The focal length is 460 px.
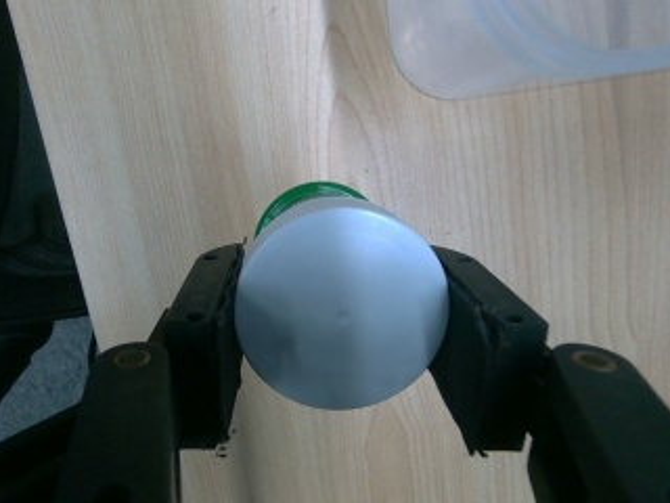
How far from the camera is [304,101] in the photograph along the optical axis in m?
0.202

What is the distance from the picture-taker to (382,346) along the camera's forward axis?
8.8 centimetres

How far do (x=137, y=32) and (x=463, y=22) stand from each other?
14.2cm

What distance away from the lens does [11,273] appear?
0.324 metres

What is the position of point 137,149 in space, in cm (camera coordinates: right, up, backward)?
(-9.0, 4.6, -19.9)

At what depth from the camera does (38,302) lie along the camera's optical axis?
35.8cm

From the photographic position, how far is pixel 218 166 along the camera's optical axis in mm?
204

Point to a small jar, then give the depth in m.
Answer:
(342, 304), 0.085 m

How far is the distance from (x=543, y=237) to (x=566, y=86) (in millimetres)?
69

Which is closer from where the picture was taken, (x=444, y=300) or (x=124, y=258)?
(x=444, y=300)

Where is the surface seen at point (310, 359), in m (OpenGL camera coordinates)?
(-0.005, -0.021, -0.087)

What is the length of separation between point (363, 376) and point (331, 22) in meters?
0.164

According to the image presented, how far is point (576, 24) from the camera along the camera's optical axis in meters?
0.208

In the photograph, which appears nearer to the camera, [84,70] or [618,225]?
[84,70]

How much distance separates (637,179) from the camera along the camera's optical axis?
0.739 feet

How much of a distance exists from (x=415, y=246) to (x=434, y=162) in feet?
0.450

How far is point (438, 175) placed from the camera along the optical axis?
21.5 cm

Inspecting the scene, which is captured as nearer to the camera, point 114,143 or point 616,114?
point 114,143
